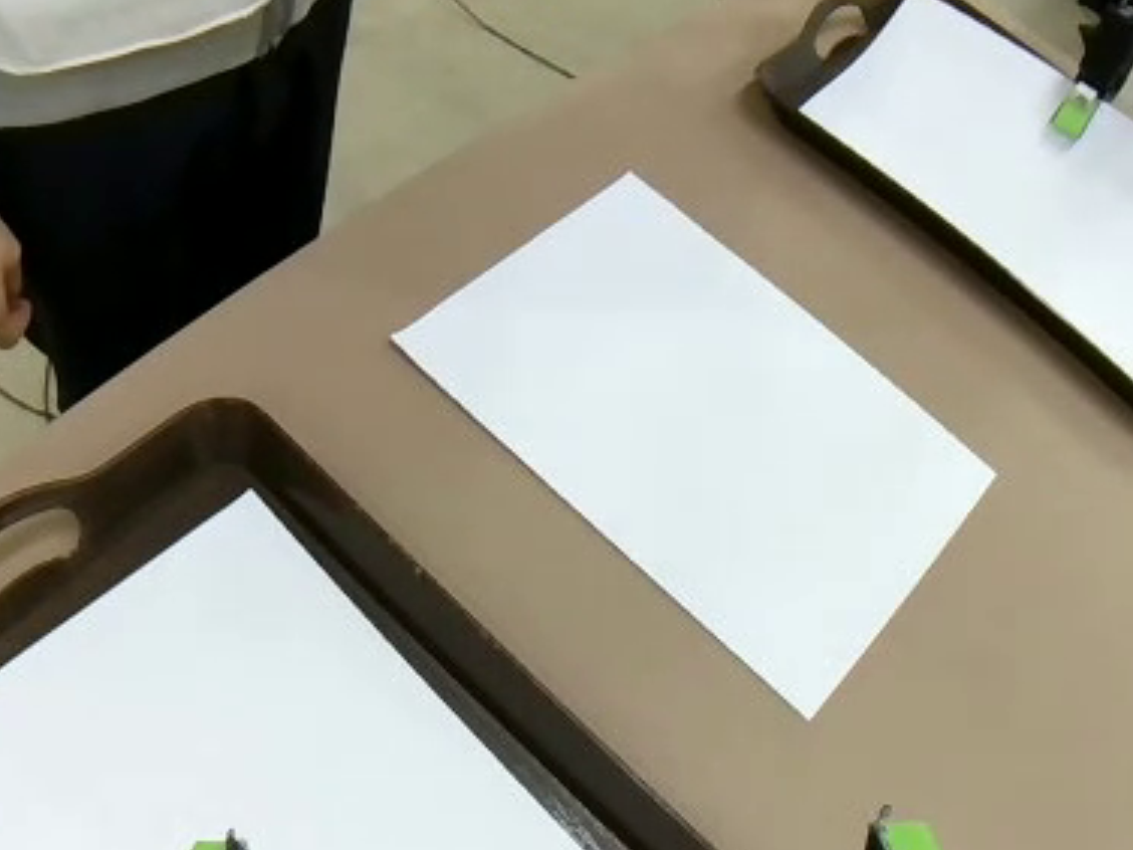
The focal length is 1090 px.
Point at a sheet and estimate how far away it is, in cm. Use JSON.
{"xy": [637, 363], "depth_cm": 59.9}
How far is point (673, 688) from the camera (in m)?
0.517
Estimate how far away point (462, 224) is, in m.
0.626
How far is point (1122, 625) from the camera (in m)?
0.581
